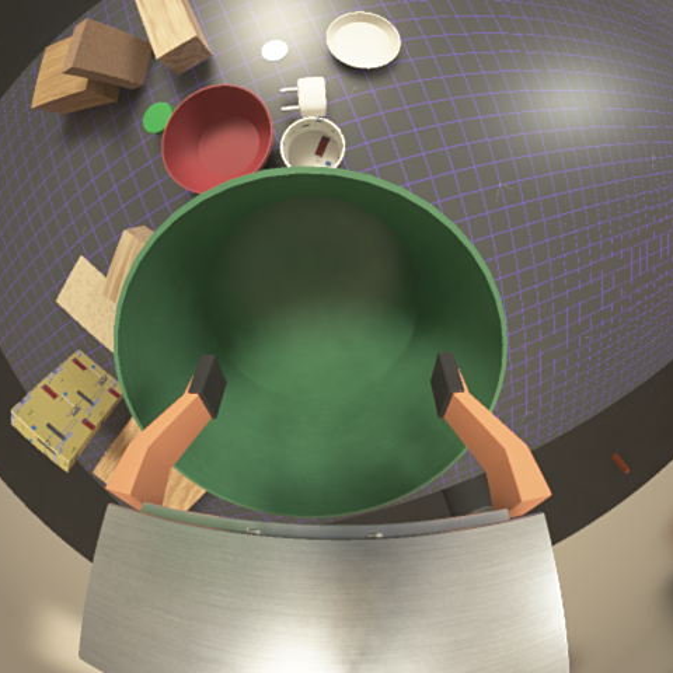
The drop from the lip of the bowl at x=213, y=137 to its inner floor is 4.1 cm.
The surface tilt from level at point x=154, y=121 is 0°.
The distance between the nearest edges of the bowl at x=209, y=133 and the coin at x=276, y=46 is 5.7 cm.
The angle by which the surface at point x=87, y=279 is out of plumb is 71°.
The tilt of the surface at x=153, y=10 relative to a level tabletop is 0°.
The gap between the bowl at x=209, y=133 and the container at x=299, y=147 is 0.7 cm.
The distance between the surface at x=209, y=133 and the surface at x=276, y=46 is 10.8 cm.
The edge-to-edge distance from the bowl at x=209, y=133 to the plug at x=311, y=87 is 1.7 cm.
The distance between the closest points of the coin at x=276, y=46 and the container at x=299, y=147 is 8.3 cm.
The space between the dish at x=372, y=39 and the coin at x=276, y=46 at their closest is 3.8 cm.
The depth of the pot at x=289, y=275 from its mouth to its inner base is 15.2 cm.
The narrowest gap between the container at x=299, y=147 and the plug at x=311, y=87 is 1.1 cm.
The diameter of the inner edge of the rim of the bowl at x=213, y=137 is 9.1 cm.
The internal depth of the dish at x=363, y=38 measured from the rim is 1.0 cm.
